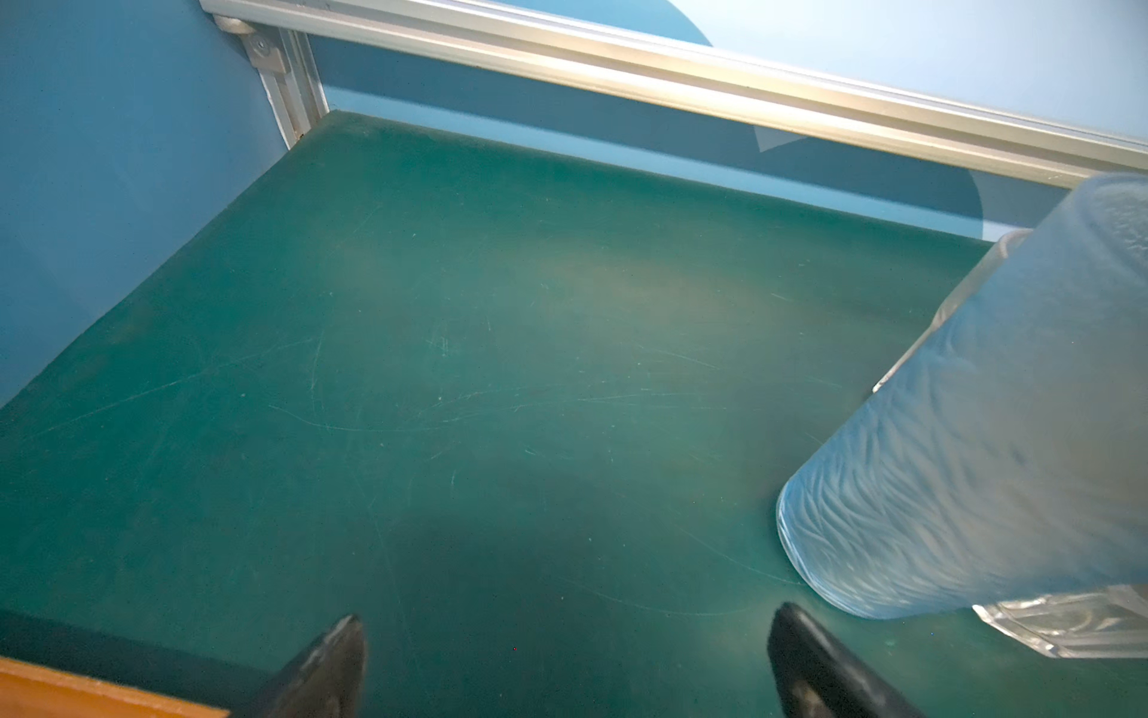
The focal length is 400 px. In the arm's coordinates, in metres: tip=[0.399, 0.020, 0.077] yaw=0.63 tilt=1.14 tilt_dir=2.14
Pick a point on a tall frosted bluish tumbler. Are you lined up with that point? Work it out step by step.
Tall frosted bluish tumbler: at (970, 495)
Going straight down, the gripper lands at: (539, 666)
Gap right in the picture ≈ 0.107 m
Gap up in the picture ≈ 0.027 m
Picture right, in the arm's axes = (cos(yaw), sin(yaw)) = (cos(0.63), sin(0.63)) = (0.808, 0.589)
Picture up, in the arm's axes = (-sin(yaw), cos(yaw)) = (-0.589, 0.808)
Move = gap right × picture right + gap up × picture up = 0.107 × (0.808, 0.589) + 0.027 × (-0.589, 0.808) = (0.071, 0.085) m
Target = tip + move = (0.399, 0.020) + (0.071, 0.085) = (0.470, 0.105) m
Length of the move = √(0.071² + 0.085²) = 0.111 m
Lined up (within 0.02 m)? 0.111 ≥ 0.02, so no
